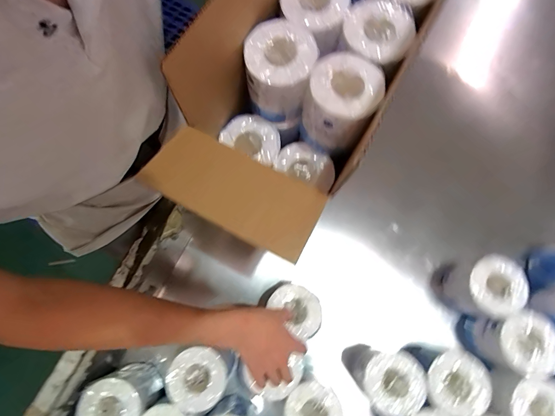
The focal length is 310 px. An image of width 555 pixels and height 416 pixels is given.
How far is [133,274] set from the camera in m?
0.499

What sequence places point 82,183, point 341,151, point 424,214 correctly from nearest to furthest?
point 82,183
point 341,151
point 424,214

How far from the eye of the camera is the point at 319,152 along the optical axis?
0.472 meters

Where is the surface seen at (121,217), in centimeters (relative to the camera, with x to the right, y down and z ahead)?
(-23.9, 1.5, 47.0)

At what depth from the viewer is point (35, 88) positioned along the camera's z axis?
20.4 cm

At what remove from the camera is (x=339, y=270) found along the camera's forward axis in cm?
78.5

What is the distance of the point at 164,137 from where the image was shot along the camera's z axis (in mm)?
440

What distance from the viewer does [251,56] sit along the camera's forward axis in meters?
0.398

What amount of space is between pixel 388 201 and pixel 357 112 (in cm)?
50.0

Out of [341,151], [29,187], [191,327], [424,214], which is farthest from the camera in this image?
[424,214]

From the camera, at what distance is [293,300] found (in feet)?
1.778

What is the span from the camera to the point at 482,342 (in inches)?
22.67

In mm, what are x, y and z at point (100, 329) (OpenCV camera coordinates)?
(-184, 126, 320)

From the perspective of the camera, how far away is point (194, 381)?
1.643 ft

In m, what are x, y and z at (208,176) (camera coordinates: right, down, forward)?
(-0.078, -0.035, 0.350)

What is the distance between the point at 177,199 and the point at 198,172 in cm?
4.3

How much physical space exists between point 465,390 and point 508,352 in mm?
101

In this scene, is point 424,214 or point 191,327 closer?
point 191,327

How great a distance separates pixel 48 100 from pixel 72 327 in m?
0.215

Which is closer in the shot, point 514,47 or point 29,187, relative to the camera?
point 29,187

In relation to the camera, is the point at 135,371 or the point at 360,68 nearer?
the point at 360,68

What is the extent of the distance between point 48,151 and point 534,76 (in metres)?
1.312

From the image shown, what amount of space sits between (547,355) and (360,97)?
1.722ft
